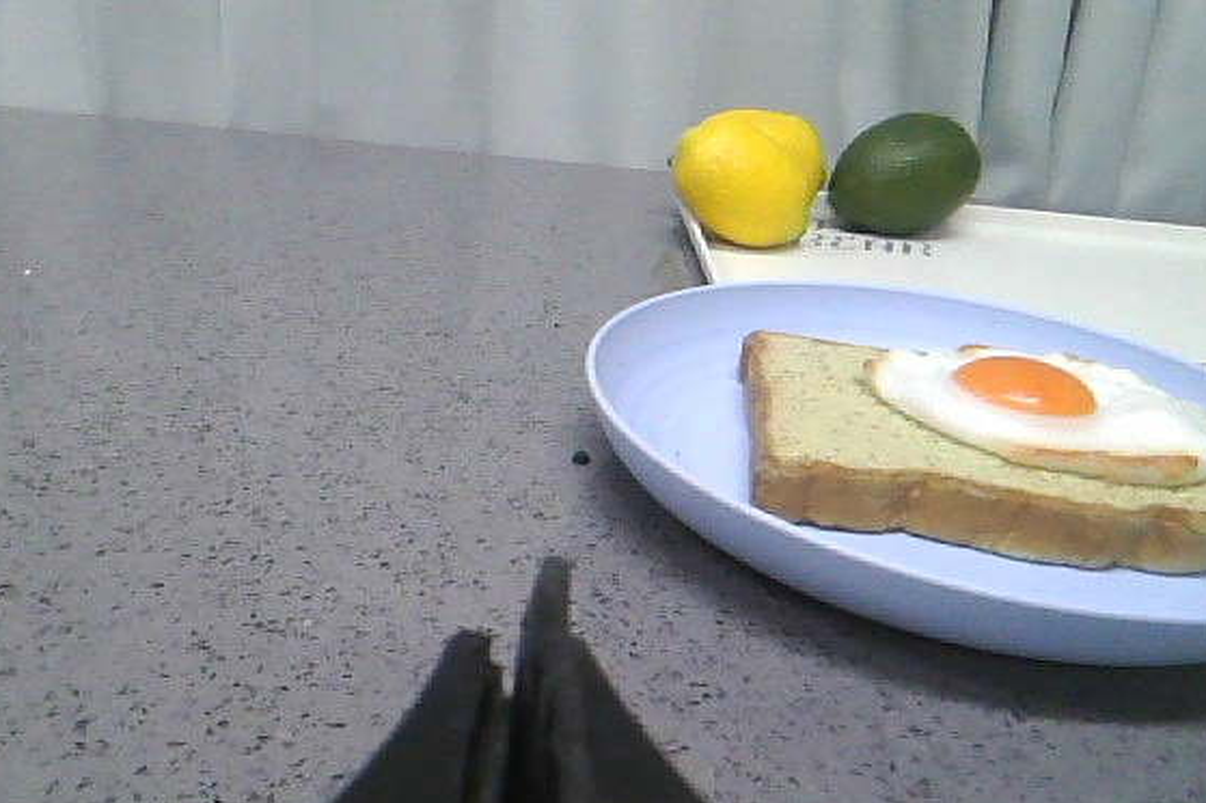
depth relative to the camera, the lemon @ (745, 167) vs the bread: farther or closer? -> farther
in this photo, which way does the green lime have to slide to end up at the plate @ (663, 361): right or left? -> left
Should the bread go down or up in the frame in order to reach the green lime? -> up
